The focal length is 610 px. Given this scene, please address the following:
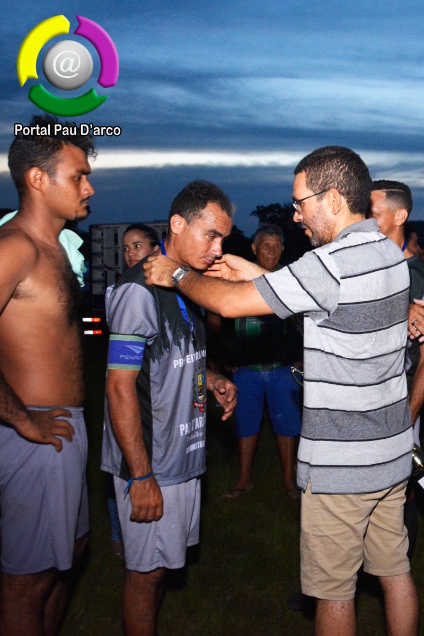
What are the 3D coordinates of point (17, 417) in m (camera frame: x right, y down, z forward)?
(-0.83, 0.42, 2.57)

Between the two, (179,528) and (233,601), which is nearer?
(179,528)

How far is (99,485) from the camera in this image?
6020 mm

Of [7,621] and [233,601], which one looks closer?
[7,621]

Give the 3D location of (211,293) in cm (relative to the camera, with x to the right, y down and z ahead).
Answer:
(0, -11, 260)

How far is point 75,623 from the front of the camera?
3729 mm

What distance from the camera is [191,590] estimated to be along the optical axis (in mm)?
4152

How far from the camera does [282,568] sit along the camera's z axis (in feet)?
14.6

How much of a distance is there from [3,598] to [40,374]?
0.99 meters

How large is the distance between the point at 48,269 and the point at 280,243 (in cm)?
409

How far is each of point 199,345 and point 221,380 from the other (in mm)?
341

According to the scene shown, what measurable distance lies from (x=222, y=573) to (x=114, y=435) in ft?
6.95

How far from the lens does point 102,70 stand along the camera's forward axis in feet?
19.5

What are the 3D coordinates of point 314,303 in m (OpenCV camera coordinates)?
(0.42, -0.06, 2.46)

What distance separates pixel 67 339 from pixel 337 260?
1273 mm

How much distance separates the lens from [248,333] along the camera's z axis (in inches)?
234

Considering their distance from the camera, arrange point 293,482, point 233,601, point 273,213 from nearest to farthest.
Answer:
point 233,601, point 293,482, point 273,213

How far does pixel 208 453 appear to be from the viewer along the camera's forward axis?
22.8 ft

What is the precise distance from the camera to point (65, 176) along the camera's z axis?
2854 millimetres

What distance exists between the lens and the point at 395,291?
262cm

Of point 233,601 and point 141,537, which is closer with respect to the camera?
point 141,537

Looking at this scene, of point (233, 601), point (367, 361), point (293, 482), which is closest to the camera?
point (367, 361)

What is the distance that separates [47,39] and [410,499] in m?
5.05
